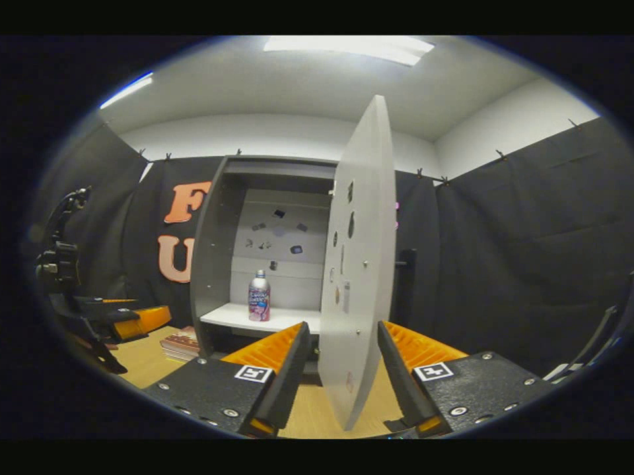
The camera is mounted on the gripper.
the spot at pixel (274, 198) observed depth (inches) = 34
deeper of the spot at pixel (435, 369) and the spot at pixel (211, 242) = spot at pixel (211, 242)
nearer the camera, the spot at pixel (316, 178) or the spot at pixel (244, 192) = spot at pixel (316, 178)
